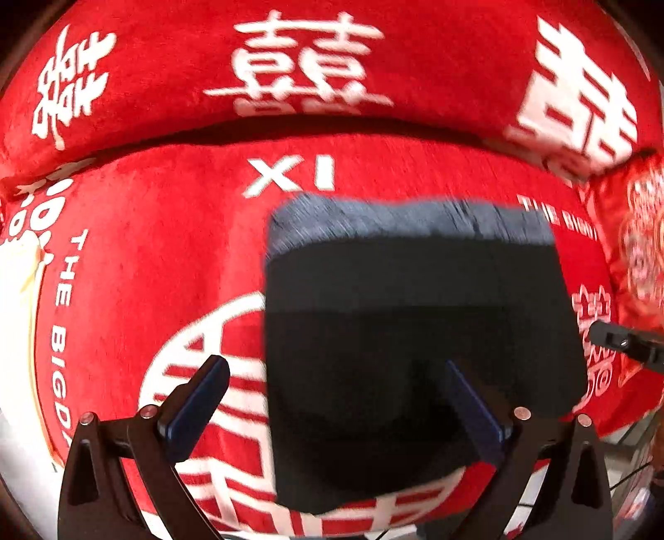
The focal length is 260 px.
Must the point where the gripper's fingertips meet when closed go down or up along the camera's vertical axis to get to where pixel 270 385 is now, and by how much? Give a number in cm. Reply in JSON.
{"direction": "down", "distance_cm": 2.7}

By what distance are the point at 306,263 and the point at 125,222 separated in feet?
0.810

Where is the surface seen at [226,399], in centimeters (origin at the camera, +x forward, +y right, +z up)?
(20.0, -9.8, -10.6)

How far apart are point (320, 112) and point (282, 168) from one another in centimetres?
7.9

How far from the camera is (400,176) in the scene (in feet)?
0.866

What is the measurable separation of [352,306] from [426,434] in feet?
0.295

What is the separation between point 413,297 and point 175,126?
0.322m

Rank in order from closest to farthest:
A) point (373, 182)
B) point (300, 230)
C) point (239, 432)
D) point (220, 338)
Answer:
point (300, 230) < point (239, 432) < point (220, 338) < point (373, 182)

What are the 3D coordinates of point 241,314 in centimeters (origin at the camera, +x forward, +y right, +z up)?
(22.2, -8.5, -2.9)

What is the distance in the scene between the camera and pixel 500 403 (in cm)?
7.0

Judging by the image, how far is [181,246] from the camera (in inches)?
9.20

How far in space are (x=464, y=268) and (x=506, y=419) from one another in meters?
0.111

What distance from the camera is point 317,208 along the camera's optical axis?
159 mm

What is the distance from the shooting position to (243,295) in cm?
22.8

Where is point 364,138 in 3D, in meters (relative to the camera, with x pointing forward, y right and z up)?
(0.281, 0.038, 0.178)

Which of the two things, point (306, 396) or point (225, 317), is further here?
point (225, 317)

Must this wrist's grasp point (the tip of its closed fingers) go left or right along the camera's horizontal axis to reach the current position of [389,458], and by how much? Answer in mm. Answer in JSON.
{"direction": "right", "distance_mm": 33}

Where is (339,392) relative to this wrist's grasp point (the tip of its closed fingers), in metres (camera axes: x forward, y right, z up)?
(0.001, 0.003, -0.025)

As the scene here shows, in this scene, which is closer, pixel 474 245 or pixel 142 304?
pixel 474 245

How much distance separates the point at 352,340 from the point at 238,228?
182mm

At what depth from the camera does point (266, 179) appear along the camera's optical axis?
0.264 m

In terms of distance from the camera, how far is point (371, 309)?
0.465 ft

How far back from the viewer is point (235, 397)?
0.198 meters

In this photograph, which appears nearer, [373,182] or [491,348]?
[491,348]

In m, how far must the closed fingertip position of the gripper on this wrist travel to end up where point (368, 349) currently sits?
0.020

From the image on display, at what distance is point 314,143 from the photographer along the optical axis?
27.7cm

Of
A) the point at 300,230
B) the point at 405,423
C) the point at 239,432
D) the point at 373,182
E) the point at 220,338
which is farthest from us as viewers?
the point at 373,182
